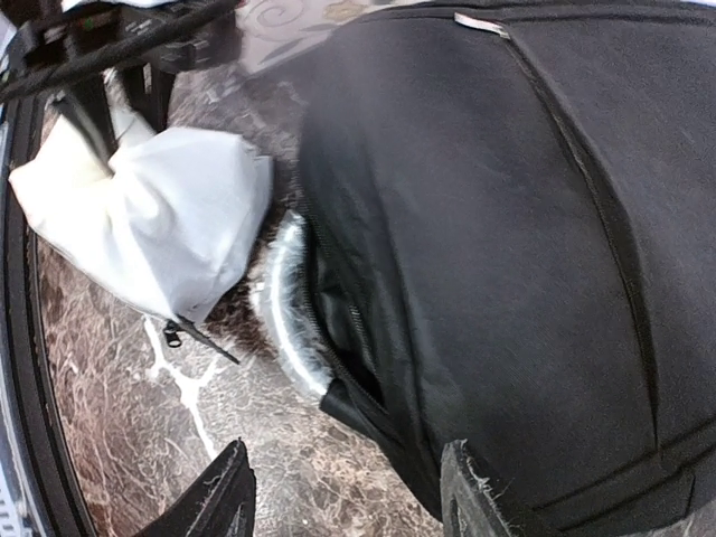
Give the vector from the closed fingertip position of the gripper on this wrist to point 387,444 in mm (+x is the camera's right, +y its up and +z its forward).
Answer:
(17, -25, 63)

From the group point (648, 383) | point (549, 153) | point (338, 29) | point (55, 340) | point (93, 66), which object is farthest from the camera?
point (55, 340)

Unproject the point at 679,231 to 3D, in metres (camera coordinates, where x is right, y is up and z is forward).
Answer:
(0.163, 0.019, 0.139)

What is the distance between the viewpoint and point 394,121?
0.167m

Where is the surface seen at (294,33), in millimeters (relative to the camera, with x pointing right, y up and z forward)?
(-41, 183, 258)

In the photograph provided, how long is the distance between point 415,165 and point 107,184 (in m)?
0.165

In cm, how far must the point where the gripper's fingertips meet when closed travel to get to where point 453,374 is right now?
5.8

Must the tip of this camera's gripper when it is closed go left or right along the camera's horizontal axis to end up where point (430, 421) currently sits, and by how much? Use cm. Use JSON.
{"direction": "right", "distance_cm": 3.0}

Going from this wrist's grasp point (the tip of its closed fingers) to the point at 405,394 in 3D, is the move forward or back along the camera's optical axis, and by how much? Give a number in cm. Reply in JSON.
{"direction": "forward", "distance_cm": 4.6}

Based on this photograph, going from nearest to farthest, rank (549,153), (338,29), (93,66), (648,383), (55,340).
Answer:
(93,66) < (648,383) < (549,153) < (338,29) < (55,340)

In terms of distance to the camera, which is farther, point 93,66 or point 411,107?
point 411,107

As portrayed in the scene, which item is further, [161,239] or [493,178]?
[161,239]

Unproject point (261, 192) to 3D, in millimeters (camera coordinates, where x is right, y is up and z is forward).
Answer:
(-48, 42, 207)

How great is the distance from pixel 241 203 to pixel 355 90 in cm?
8.3

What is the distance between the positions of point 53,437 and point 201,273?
6.99 inches

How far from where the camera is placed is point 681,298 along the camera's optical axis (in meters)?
0.131

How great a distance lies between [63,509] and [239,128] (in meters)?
0.305

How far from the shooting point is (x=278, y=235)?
223mm

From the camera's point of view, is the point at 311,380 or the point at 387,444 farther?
the point at 311,380

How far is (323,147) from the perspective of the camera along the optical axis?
17.0 cm

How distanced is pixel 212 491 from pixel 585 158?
19.8 centimetres

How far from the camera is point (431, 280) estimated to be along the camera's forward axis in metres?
0.145

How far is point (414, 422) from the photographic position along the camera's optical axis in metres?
0.136

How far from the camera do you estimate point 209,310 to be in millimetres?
201

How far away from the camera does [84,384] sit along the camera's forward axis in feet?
0.678

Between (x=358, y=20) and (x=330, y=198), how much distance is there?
117 mm

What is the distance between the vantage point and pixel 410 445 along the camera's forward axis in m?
0.138
